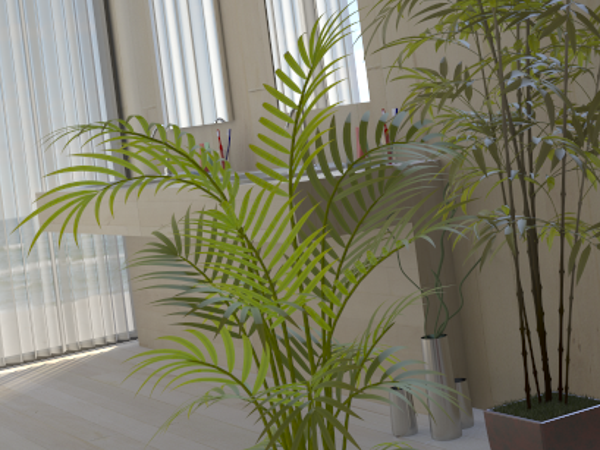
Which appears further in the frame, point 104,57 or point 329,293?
point 104,57

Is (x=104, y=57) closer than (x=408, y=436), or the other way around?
(x=408, y=436)

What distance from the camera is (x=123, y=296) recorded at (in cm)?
614

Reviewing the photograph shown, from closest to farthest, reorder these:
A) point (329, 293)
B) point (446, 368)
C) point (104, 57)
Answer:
point (329, 293) < point (446, 368) < point (104, 57)

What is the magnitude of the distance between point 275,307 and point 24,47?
13.1 ft

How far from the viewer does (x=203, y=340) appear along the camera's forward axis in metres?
2.33

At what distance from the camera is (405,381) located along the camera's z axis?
2.48 m

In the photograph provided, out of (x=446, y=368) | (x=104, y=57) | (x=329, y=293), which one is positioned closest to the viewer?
(x=329, y=293)

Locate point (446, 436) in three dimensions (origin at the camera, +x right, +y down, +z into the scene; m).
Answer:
(0.42, 0.59, 3.73)

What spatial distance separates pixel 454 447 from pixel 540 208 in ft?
2.30

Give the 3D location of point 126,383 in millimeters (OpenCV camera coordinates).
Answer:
(-685, 622, 5255)

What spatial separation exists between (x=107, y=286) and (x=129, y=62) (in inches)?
41.4

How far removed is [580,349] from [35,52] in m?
3.29

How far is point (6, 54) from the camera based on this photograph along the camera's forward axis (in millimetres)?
5887

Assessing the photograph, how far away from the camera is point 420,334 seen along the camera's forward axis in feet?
13.2

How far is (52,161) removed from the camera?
5.98m

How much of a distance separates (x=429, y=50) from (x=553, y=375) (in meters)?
1.05

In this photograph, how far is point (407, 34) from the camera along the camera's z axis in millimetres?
4063

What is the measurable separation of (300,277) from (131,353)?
3650 mm

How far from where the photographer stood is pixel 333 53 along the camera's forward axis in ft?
14.7

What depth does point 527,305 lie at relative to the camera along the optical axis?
12.3 ft

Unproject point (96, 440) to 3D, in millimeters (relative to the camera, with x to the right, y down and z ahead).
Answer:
(-663, 696, 4336)

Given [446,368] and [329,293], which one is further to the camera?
[446,368]
